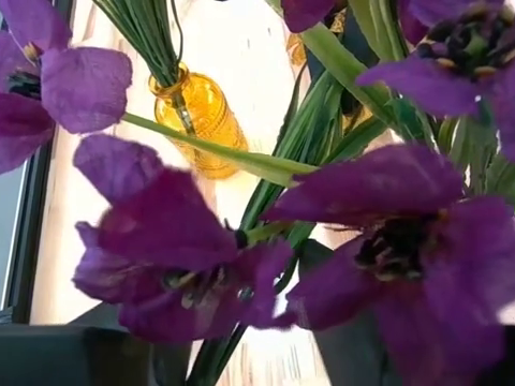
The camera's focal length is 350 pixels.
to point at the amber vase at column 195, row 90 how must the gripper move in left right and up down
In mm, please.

Left by 28 mm, then up by 40 mm.

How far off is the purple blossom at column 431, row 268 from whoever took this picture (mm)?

Around 56 mm.

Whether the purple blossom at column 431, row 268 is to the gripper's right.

Yes.

